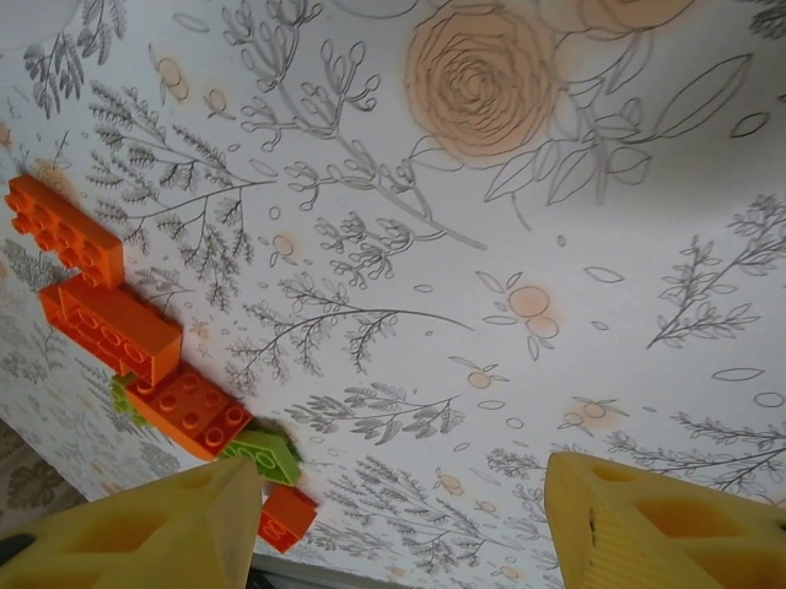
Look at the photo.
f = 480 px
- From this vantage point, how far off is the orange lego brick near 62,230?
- around 23.6 cm
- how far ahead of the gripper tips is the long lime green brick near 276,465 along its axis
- around 13.6 cm
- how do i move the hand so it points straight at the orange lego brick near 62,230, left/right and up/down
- left: 16.6 cm and up: 0.1 cm
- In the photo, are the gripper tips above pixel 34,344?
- no
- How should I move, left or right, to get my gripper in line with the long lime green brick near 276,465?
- left
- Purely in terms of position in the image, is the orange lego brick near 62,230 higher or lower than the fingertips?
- higher
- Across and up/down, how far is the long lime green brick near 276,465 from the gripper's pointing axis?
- left: 6.8 cm and down: 13.2 cm
